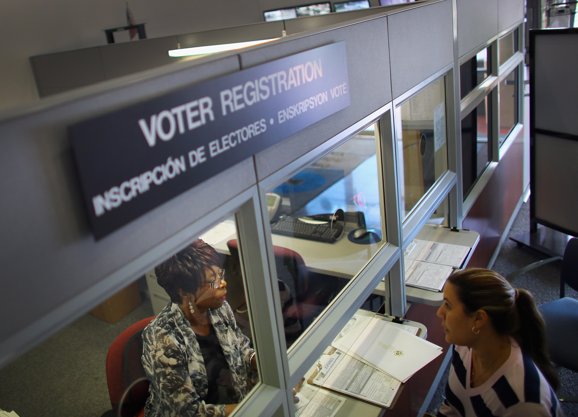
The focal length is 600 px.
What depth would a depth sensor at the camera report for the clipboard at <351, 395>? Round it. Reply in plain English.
About 7 ft.
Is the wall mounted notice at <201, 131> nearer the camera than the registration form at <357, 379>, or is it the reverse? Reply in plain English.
The closer one is the wall mounted notice.
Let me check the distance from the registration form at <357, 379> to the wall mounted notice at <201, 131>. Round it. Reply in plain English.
They're about 4 ft apart.
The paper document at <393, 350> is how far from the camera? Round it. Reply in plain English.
About 7 ft from the camera.
